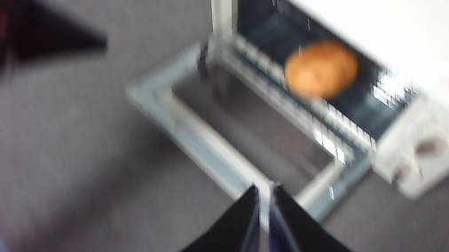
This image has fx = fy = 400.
the potato how wide
Report lengths in metres. Answer: Somewhere near 0.095 meters.
Between the oven and the potato, what's closest to the camera? Answer: The oven is the nearer one.
